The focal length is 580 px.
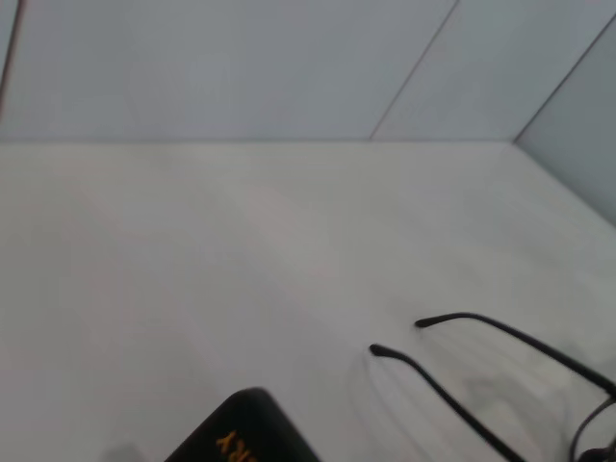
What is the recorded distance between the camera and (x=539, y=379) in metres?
0.468

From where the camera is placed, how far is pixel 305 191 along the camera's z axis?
0.523 metres

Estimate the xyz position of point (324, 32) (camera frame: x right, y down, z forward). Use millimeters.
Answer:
(20, -171, 500)

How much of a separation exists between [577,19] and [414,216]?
1.248ft

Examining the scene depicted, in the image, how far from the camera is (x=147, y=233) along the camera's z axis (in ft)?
1.280

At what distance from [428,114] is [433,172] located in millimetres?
74

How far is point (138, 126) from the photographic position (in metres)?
0.450

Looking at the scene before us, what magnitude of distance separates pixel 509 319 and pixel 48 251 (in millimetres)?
378

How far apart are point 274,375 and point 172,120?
228 millimetres

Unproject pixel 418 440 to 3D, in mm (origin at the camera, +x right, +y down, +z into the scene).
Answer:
(71, 126, 360)

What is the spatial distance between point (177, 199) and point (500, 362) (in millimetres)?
278

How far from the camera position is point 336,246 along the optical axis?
47.7cm

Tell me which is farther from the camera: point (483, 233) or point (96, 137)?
point (483, 233)

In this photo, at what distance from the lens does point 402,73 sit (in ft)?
2.016

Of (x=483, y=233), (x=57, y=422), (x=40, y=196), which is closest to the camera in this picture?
(x=57, y=422)

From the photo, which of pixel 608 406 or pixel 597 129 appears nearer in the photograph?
pixel 608 406

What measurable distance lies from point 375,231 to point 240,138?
0.149 metres

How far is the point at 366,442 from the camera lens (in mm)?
340

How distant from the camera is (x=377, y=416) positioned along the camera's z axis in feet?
1.179

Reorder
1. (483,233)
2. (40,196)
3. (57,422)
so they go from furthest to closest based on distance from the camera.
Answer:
(483,233), (40,196), (57,422)

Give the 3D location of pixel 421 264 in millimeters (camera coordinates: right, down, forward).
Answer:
(105, 27, 518)

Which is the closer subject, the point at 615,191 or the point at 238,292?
the point at 238,292

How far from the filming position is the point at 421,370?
0.408 meters
